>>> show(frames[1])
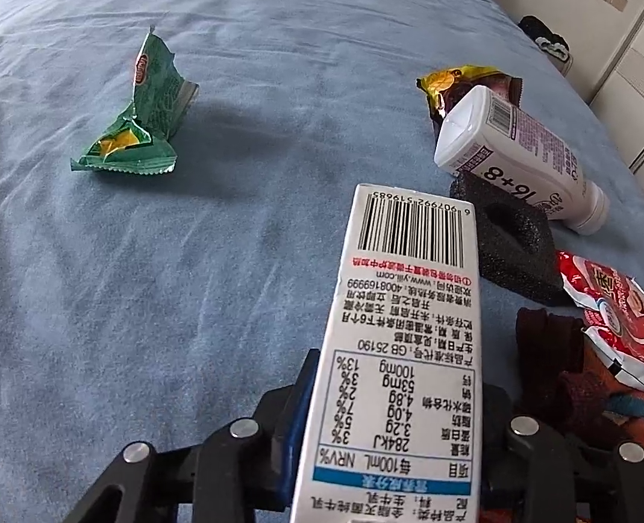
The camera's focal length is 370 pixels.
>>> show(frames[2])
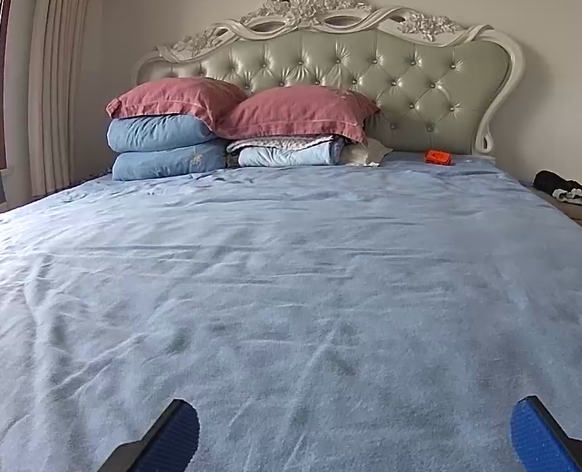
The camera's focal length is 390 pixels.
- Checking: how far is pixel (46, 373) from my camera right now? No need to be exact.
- 10 in
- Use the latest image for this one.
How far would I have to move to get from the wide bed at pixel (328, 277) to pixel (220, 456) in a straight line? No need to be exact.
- 10 in
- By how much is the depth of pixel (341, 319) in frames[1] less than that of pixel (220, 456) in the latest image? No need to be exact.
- 4 in
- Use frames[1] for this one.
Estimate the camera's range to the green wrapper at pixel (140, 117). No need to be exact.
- 7 in
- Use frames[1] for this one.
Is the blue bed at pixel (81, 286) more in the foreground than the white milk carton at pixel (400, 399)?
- no
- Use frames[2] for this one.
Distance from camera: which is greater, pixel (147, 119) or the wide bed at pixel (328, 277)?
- pixel (147, 119)
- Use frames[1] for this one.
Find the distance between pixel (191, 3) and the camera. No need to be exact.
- 15 in
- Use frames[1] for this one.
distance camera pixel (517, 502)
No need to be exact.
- 2 in
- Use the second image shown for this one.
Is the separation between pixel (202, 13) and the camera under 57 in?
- no
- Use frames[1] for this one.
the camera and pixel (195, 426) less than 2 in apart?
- no
